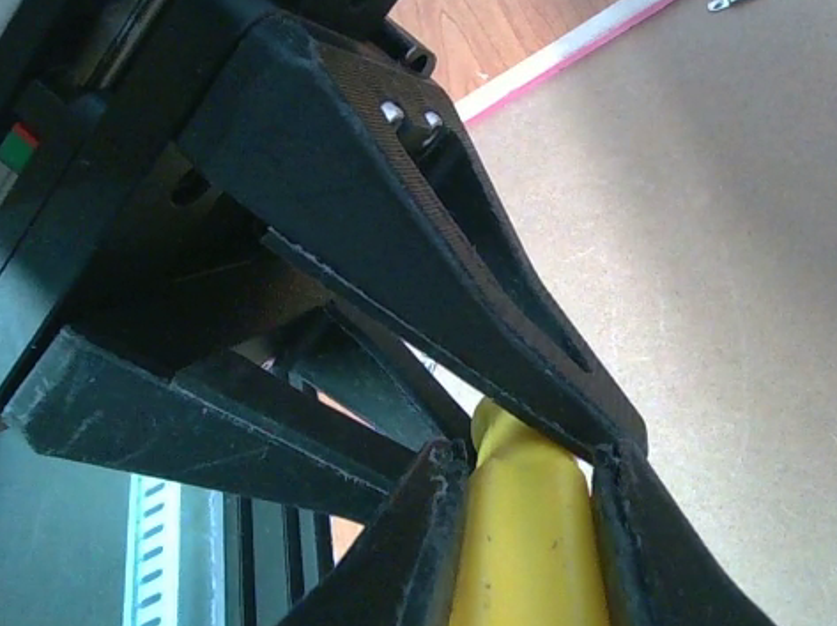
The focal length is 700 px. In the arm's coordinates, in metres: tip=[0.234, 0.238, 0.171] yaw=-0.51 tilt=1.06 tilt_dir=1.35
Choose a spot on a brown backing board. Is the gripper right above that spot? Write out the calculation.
Brown backing board: pixel (797, 204)
Going straight down, the gripper lands at: (757, 548)
Offset right in the image ≈ 0.034 m
Offset up in the image ≈ 0.115 m
Image right, in the arm's axes = (cos(yaw), sin(yaw)) = (cos(-0.51), sin(-0.51)) = (0.873, -0.488)
Image up, in the arm's axes = (-sin(yaw), cos(yaw)) = (0.488, 0.873)
Move = offset right × image right + offset up × image up = 0.034 × (0.873, -0.488) + 0.115 × (0.488, 0.873) = (0.086, 0.084) m
Goal = tip + move = (0.234, 0.238) + (0.086, 0.084) = (0.320, 0.322) m
Distance to move = √(0.086² + 0.084²) = 0.120 m
Lined up (within 0.02 m)? 0.120 ≥ 0.02, so no
